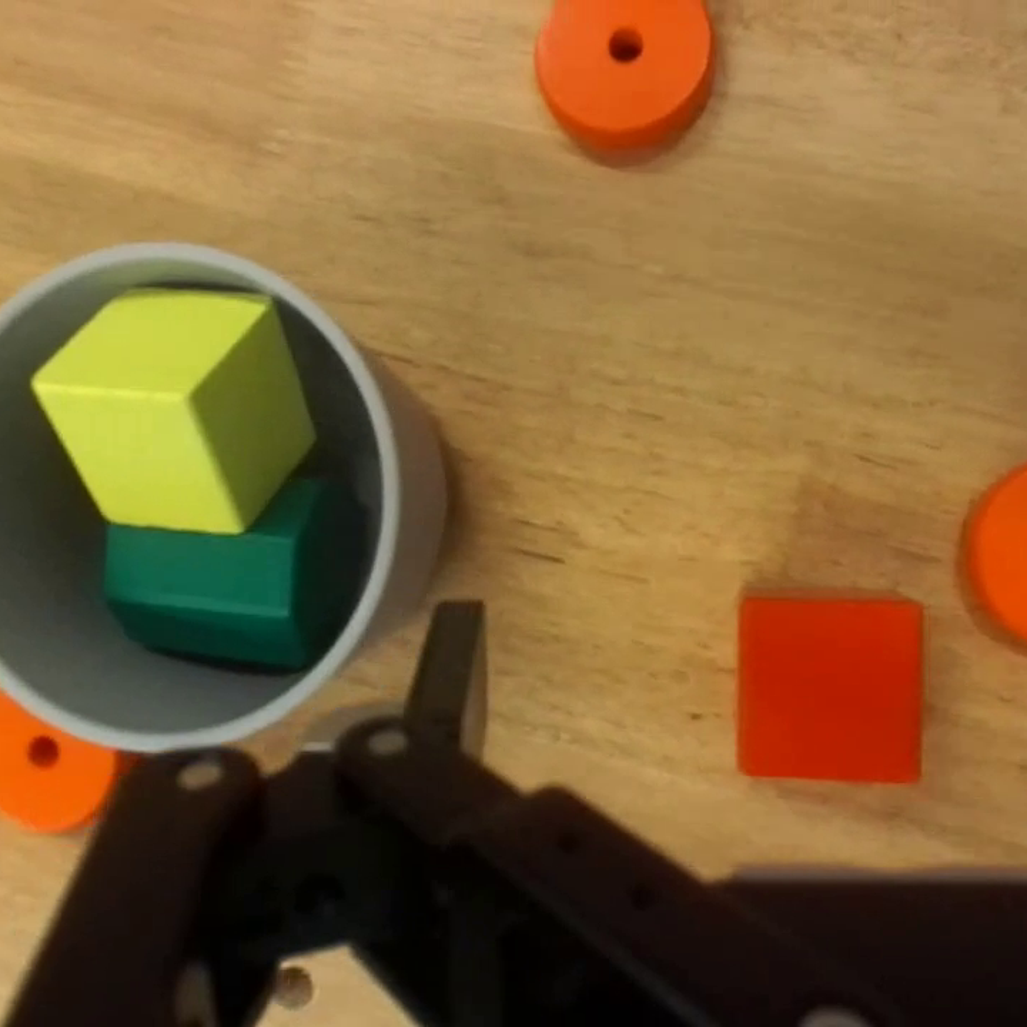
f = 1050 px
> Sweeping your eyes left to right across the picture, which one do you see second, the green block near (217, 596) or the orange block near (832, 646)?
a: the green block b: the orange block
b
> If the gripper were lined up over the orange block near (832, 646) but meant to reach the green block near (217, 596), which way should it shift in the image, right or left?
a: right b: left
b
> If y grows downward from the top of the photo, does the orange block near (832, 646) have a bigger y than the yellow block near (167, 390)?
a: yes b: no
a
> Sliding a ruler held flat across the picture from its top edge downward, which of the yellow block near (167, 390) or the orange block near (832, 646) does the ruler reach first?
a: the yellow block b: the orange block
a
